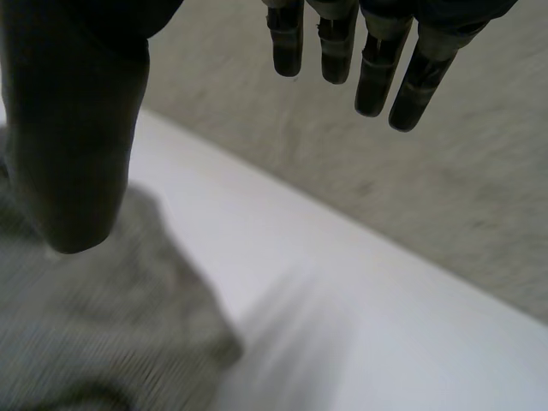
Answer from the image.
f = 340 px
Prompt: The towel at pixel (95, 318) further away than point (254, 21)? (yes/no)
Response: No.

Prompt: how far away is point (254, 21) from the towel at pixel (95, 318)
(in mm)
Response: Close to 631 millimeters.

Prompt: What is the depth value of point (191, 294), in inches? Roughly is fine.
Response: I'd say 12 inches.

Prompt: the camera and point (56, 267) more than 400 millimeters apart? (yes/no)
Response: No.

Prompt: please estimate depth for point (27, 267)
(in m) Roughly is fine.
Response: Estimated at 0.28 meters.

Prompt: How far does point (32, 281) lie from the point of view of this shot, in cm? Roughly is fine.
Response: 27 centimeters.

